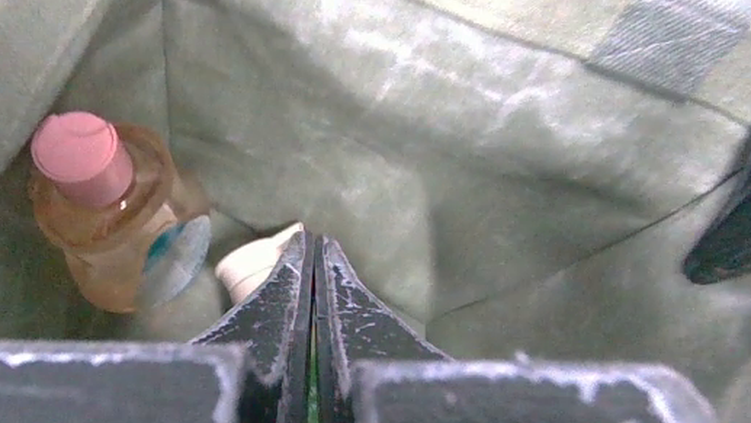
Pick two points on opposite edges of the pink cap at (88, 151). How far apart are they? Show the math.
Physical size ≈ 3.0 cm
Edge pixels: (56, 185), (113, 127)
Size in pixels = √((113 − 56)² + (185 − 127)²) = 81 px
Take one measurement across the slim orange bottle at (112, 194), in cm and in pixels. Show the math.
Physical size ≈ 6.4 cm
Edge pixels: (54, 243), (166, 151)
Size in pixels = √((166 − 54)² + (243 − 151)²) = 145 px
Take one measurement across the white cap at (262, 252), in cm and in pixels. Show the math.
Physical size ≈ 6.0 cm
Edge pixels: (225, 286), (297, 223)
Size in pixels = √((297 − 225)² + (286 − 223)²) = 96 px
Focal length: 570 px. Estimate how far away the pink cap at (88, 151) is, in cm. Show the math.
Distance from the camera = focal length × physical size ÷ size in pixels = 570 × 3.0 ÷ 81 = 21.1 cm
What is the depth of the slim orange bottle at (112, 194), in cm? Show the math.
Distance from the camera = focal length × physical size ÷ size in pixels = 570 × 6.4 ÷ 145 = 25.2 cm
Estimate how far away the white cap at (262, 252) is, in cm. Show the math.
Distance from the camera = focal length × physical size ÷ size in pixels = 570 × 6.0 ÷ 96 = 35.6 cm
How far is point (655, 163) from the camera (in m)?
0.214
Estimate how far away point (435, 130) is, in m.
0.234
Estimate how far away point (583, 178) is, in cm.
22.7
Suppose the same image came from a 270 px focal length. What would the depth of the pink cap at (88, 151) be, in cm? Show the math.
Distance from the camera = focal length × physical size ÷ size in pixels = 270 × 3.0 ÷ 81 = 10.0 cm
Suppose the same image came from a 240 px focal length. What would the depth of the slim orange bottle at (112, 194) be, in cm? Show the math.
Distance from the camera = focal length × physical size ÷ size in pixels = 240 × 6.4 ÷ 145 = 10.6 cm
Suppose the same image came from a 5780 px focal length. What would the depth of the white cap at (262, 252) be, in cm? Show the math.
Distance from the camera = focal length × physical size ÷ size in pixels = 5780 × 6.0 ÷ 96 = 361.2 cm
